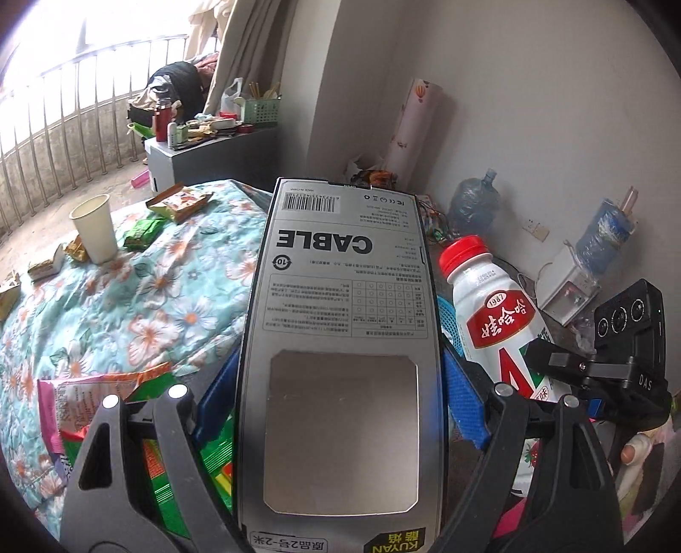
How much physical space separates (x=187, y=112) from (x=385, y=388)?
1.527 m

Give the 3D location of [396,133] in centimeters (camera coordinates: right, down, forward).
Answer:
(29.9, -76.7, 130.0)

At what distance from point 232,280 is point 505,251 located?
1635 millimetres

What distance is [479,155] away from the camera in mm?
1268

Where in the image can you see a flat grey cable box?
[341,340]

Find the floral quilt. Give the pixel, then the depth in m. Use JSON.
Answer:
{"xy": [128, 298], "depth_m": 0.245}

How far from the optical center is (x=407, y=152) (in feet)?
4.345

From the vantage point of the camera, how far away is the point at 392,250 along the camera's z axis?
0.391 feet

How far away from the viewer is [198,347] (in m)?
0.234

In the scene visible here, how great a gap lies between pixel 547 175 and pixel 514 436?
1610mm

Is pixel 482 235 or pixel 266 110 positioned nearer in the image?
pixel 266 110

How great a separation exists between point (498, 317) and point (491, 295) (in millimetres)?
17

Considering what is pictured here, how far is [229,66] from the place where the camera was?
899mm

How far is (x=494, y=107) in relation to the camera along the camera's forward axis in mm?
1071

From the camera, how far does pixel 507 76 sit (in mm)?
914

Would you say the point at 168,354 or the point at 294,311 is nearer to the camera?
the point at 294,311

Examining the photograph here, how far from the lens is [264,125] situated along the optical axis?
3.569 ft

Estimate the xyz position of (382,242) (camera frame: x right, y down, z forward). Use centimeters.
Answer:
(1.9, -1.3, 12.0)

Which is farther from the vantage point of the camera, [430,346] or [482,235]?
[482,235]
